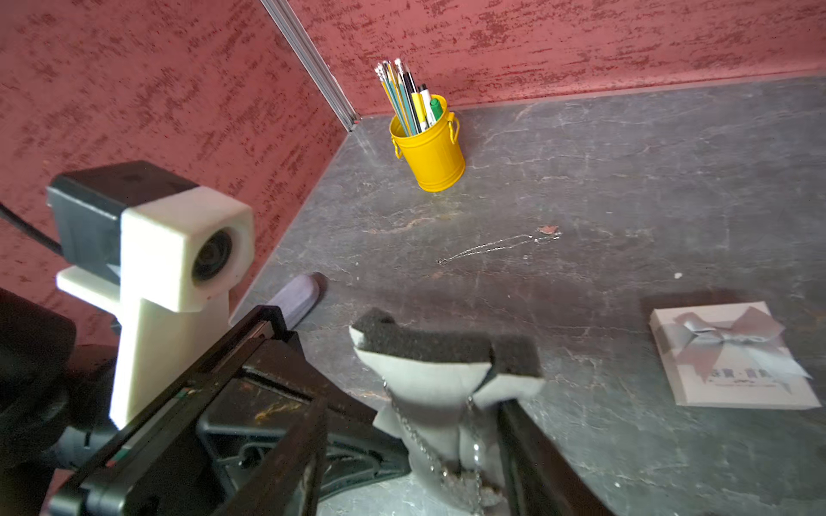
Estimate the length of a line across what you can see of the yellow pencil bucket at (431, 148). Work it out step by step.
Real size ≈ 9.2 cm
Edges: (406, 160), (458, 131)
Size in the image = √((458 − 406)² + (160 − 131)²) = 60 px
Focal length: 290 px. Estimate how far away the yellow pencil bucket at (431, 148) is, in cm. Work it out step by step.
Distance from the camera = focal length × real size / size in the image = 290 × 9.2 / 60 = 44.5 cm
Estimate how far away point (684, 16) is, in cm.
37.2
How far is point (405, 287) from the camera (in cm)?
44.4
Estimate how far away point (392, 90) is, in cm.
43.9
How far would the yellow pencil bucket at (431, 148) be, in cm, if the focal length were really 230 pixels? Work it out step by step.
Distance from the camera = focal length × real size / size in the image = 230 × 9.2 / 60 = 35.3 cm
